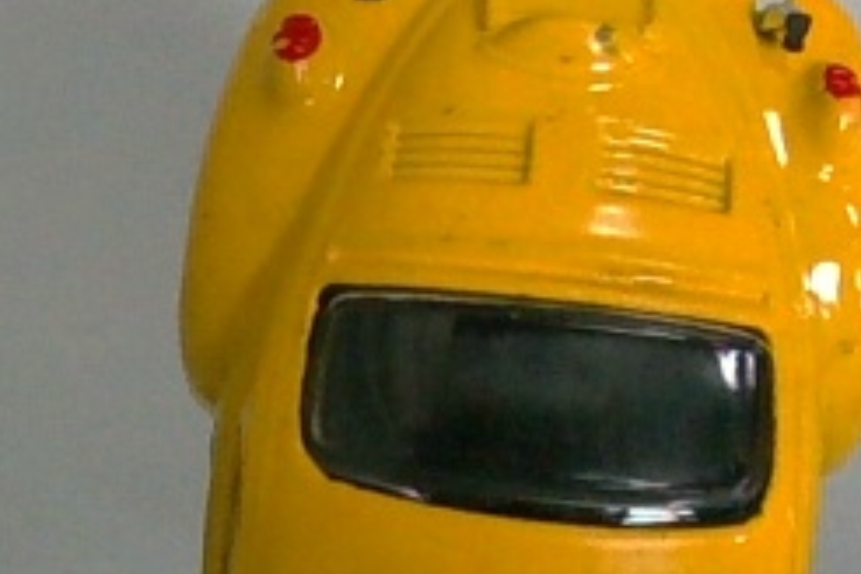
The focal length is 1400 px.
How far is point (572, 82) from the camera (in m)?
0.080
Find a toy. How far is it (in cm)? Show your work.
Location: (544, 274)
Edges: (211, 488), (820, 488)
Size in pixels = 820 - 211 = 609 px
Real size: about 3.6 cm
Distance from the camera = focal length * real size / size in pixels = 1400 * 3.6 / 609 = 8.3 cm
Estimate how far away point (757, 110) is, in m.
0.083
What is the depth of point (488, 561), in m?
0.078
